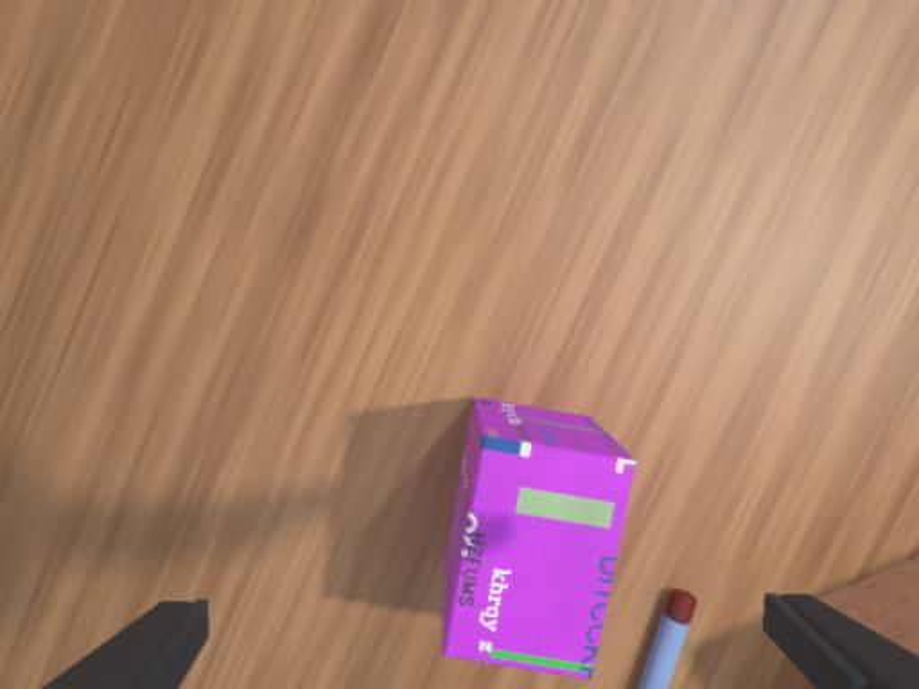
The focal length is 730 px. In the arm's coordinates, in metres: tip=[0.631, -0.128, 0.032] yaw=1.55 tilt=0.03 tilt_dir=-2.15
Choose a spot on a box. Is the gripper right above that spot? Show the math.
Box: at (533, 539)
Where the gripper would land: (475, 495)
Gap right in the image ≈ 0.015 m
Gap up in the image ≈ -0.012 m
Image right, in the arm's axes = (cos(yaw), sin(yaw)) = (cos(1.55), sin(1.55)) = (0.021, 1.000)
Image up, in the arm's axes = (-sin(yaw), cos(yaw)) = (-1.000, 0.021)
Move = gap right * image right + gap up * image up = 0.015 * (0.021, 1.000) + (-0.012) * (-1.000, 0.021) = (0.012, 0.015) m
Target = tip + move = (0.631, -0.128) + (0.012, 0.015) = (0.643, -0.113) m
Length of the move = sqrt(0.012^2 + 0.015^2) = 0.019 m
Lined up (within 0.02 m)? 0.019 < 0.02, so yes
